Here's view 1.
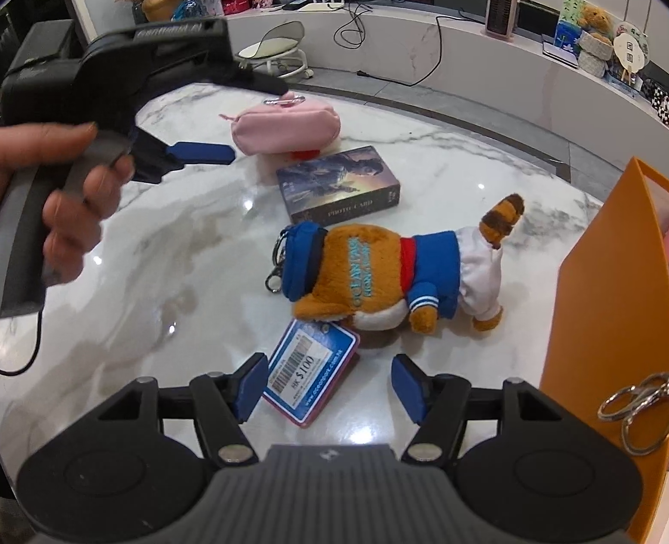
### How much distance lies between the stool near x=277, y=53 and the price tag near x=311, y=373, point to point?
1378 mm.

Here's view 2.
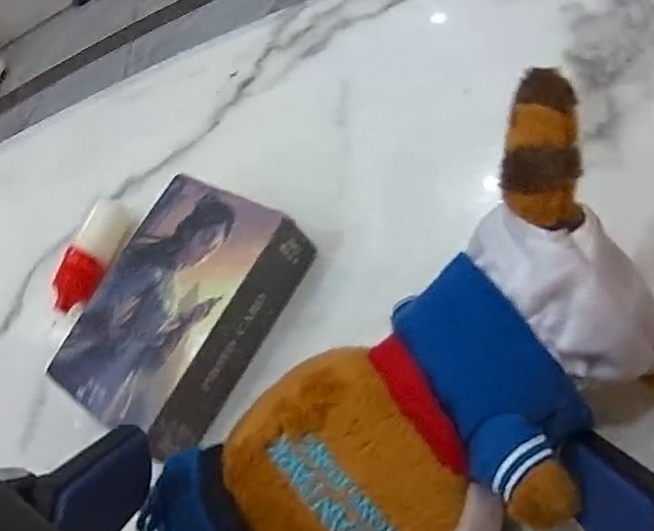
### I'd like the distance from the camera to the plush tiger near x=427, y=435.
137 mm.

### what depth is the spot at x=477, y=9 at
262 mm.

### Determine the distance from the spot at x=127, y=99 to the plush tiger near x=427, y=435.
255 mm.

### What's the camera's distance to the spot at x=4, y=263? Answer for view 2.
311 mm.

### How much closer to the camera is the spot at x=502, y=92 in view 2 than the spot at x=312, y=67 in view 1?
1121 mm.

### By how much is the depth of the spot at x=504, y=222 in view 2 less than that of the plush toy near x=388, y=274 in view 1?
22 mm.

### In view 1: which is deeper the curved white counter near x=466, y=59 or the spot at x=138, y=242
The curved white counter near x=466, y=59.

